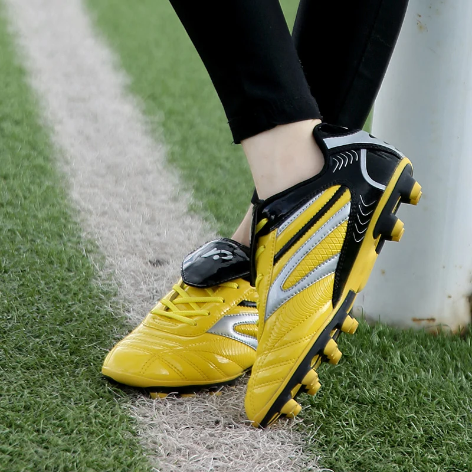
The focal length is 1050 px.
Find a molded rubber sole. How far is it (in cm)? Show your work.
Pixel: (354, 285)
Opposite edges: (262, 427), (410, 163)
Size in the image = √((410 - 262)² + (427 - 163)²) = 303 px
Physical size ≈ 25.0 cm
Depth = focal length × physical size / size in the image = 1050 × 25.0 / 303 = 86.6 cm
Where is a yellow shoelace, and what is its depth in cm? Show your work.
Pixel: (189, 301)
Opposite edges: (151, 314), (238, 288)
Size in the image = √((238 - 151)² + (314 - 288)²) = 91 px
Physical size ≈ 8.0 cm
Depth = focal length × physical size / size in the image = 1050 × 8.0 / 91 = 92.3 cm
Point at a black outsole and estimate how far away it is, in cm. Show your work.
Pixel: (347, 304)
Opposite edges: (265, 426), (412, 167)
Size in the image = √((412 - 265)² + (426 - 167)²) = 298 px
Physical size ≈ 24.5 cm
Depth = focal length × physical size / size in the image = 1050 × 24.5 / 298 = 86.3 cm
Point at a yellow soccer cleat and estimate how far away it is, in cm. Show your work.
Pixel: (318, 261)
Opposite edges: (255, 424), (368, 134)
Size in the image = √((368 - 255)² + (424 - 134)²) = 311 px
Physical size ≈ 25.4 cm
Depth = focal length × physical size / size in the image = 1050 × 25.4 / 311 = 85.8 cm
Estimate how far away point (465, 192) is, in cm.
101.9
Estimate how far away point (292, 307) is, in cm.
85.2
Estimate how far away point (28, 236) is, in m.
1.22
